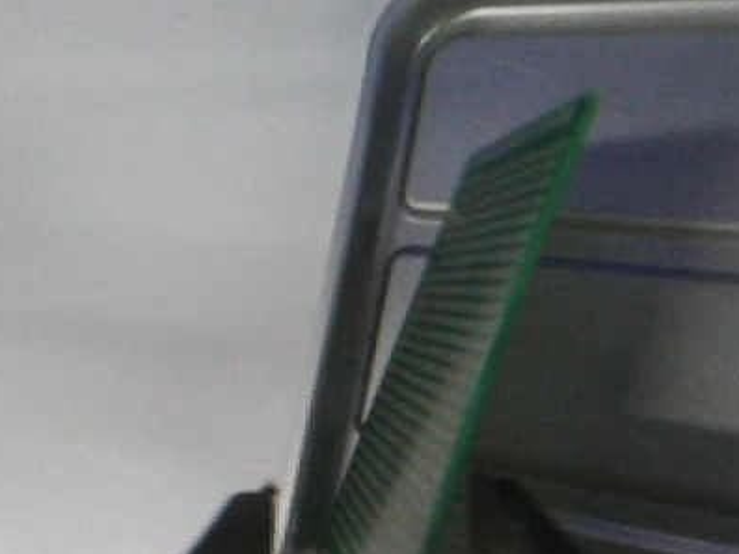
Prompt: Given 30 centimetres, is the spot at pixel (315, 385) nearer the camera than that? Reply YES or NO.
Response: YES.

Prompt: distance camera the spot at pixel (715, 547)
Report lengths in cm. Number only.
Response: 14.6

Prompt: Quick one: depth of the spot at pixel (412, 181)? Report lengths in cm. Number only.
Response: 18.0

